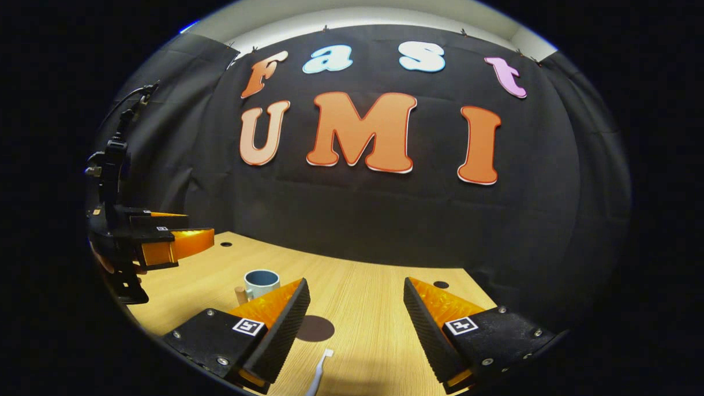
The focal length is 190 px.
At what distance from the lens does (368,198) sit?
0.590m

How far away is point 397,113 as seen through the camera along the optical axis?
0.519m

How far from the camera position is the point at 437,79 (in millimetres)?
459

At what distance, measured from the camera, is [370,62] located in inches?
20.56

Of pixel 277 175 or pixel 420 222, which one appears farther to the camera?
pixel 277 175

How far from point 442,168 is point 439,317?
1.690 feet

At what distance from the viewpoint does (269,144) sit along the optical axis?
2.194ft

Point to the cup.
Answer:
[261,283]

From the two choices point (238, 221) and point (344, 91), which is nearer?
point (344, 91)

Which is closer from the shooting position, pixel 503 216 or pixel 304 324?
pixel 304 324

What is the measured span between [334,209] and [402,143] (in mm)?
332

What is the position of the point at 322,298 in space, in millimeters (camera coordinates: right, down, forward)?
(-71, 270, 378)

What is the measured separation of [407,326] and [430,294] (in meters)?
0.285

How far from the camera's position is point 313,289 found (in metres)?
0.413

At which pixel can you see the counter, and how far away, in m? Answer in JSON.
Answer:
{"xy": [376, 312], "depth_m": 0.334}

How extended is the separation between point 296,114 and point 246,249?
2.040 feet

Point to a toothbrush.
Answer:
(317, 376)

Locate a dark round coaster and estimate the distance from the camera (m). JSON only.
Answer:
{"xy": [314, 328], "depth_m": 0.264}

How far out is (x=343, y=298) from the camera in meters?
0.387

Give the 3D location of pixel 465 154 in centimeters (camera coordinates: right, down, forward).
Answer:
(34.7, -15.3, 47.4)

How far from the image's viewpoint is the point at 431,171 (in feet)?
1.698
